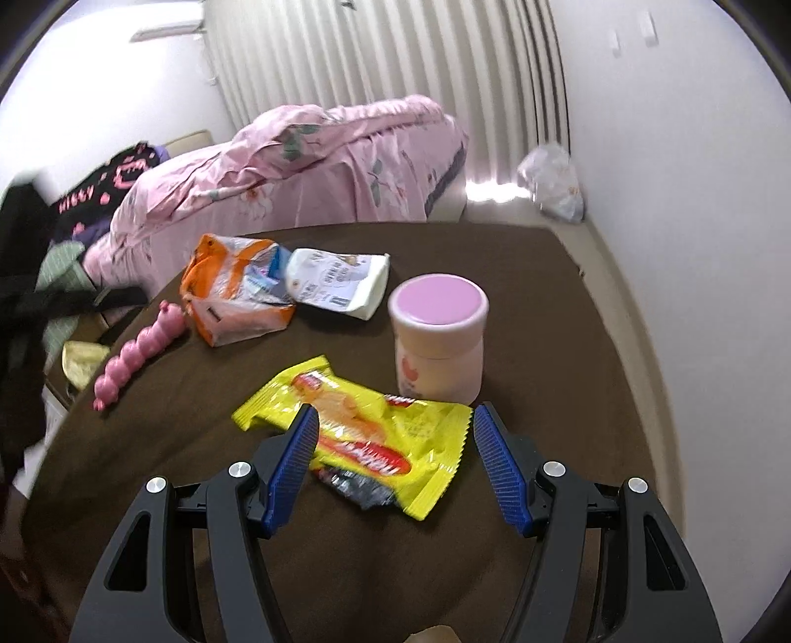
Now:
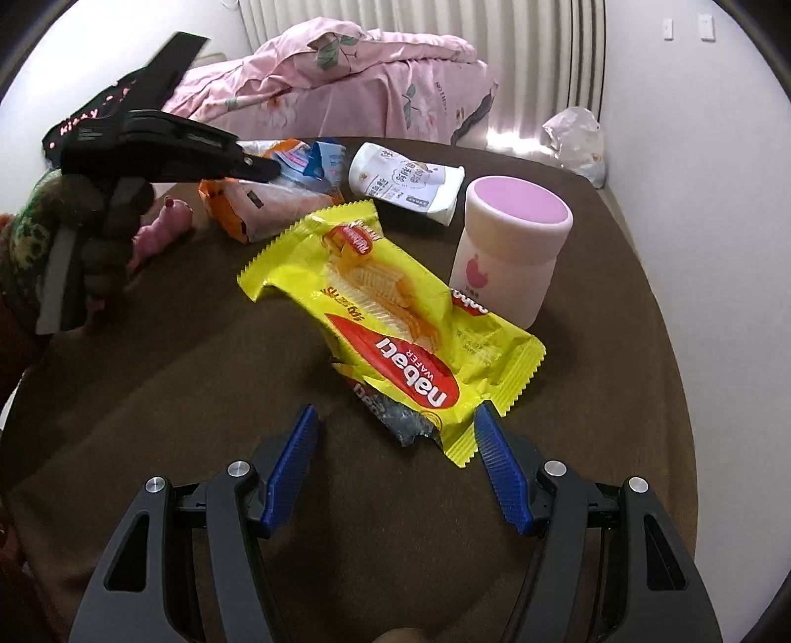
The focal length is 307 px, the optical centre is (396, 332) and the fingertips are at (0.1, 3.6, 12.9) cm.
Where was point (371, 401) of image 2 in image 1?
[333, 479]
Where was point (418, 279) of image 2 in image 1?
[358, 394]
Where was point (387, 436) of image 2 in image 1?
[346, 504]
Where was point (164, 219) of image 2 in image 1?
[162, 323]
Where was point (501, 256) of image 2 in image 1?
[425, 356]
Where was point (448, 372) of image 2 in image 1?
[400, 455]
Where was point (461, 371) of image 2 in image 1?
[410, 452]
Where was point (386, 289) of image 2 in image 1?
[336, 408]
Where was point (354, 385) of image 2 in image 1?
[318, 472]
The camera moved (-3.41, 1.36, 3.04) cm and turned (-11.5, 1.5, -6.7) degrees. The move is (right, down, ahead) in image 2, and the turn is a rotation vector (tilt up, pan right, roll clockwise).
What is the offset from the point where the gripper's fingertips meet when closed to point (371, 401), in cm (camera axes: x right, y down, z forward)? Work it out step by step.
In image 1: (333, 479)
Lens distortion: too large to triangulate
Estimated depth ≈ 11.9 cm
Right of the camera = (x − centre x) × depth ÷ focal length = (371 − 396) × 11.9 ÷ 307 = -1.0 cm
Down from the camera = (y − centre y) × depth ÷ focal length = (401 − 332) × 11.9 ÷ 307 = 2.7 cm
Offset = (right, down, depth) − fingertips = (-1.0, 2.7, 11.9) − (0.1, 3.6, 12.9) = (-1.1, -0.9, -1.0) cm
Between the fingers? maybe
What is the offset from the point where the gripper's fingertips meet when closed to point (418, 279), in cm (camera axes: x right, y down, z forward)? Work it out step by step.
In image 1: (358, 394)
Lens distortion: small
Without the rotation = (358, 394) rotated by (11.5, -1.5, 6.7) degrees = (347, 327)
Parallax in x = 347 − 418 = -71 px
Pixels from centre = 347 − 396 = -49 px
Depth = (focal length × move right − pixels from centre × move ahead) ÷ parallax = (307 × (-3.41) − (-49) × 3.04) ÷ (-71) = (-1046.87 − (-148.96)) ÷ (-71) = -897.91 ÷ (-71) = 12.6 cm
Right of the camera = (x − centre x) × depth ÷ focal length = (418 − 396) × 12.6 ÷ 307 = 0.9 cm
Down from the camera = (y − centre y) × depth ÷ focal length = (279 − 332) × 12.6 ÷ 307 = -2.2 cm
Offset = (right, down, depth) − fingertips = (0.9, -2.2, 12.6) − (0.1, 3.6, 12.9) = (0.8, -5.8, -0.3) cm
Between the fingers? no
